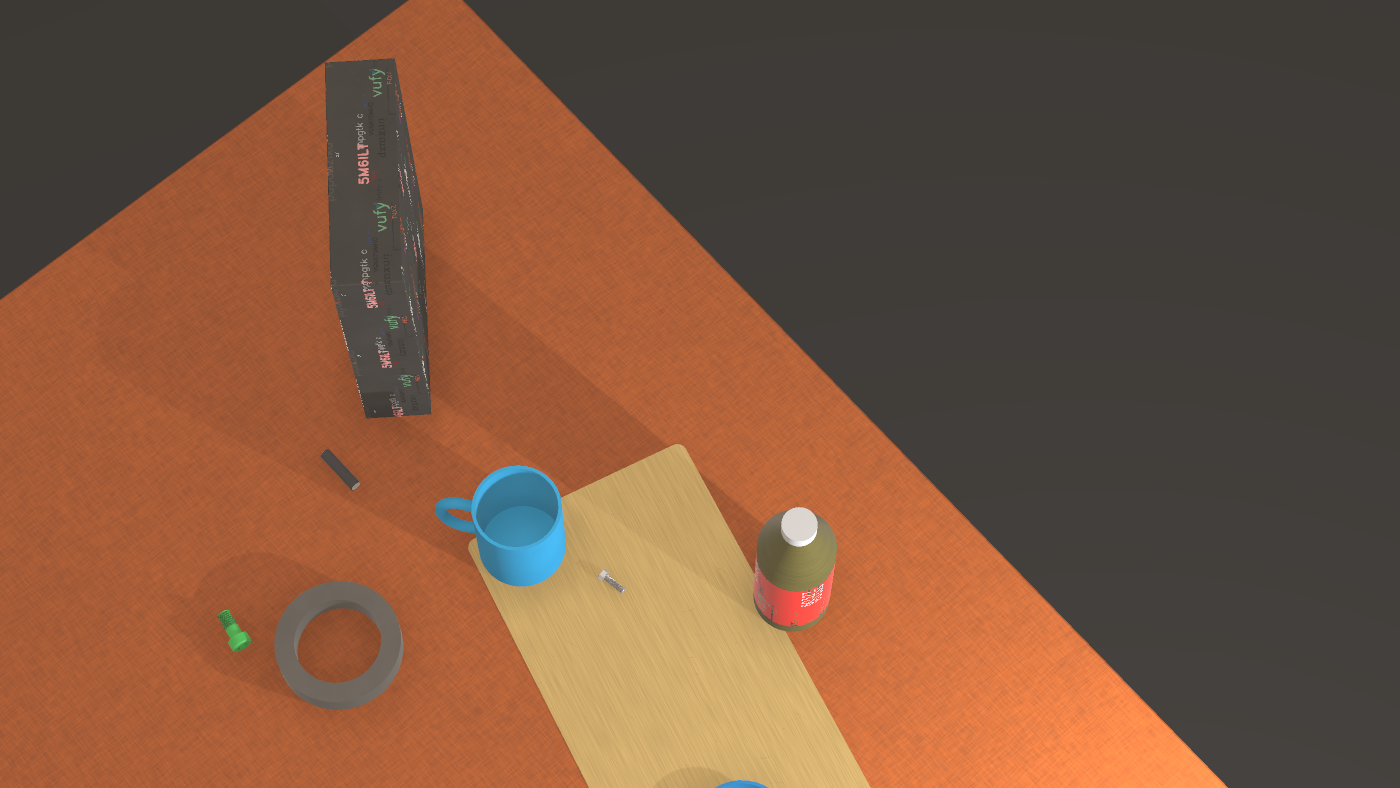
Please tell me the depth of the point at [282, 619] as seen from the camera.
2.48 m
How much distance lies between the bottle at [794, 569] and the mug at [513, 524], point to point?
0.30 m
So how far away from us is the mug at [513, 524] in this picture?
2.54 m
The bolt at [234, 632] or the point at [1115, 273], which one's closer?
the bolt at [234, 632]
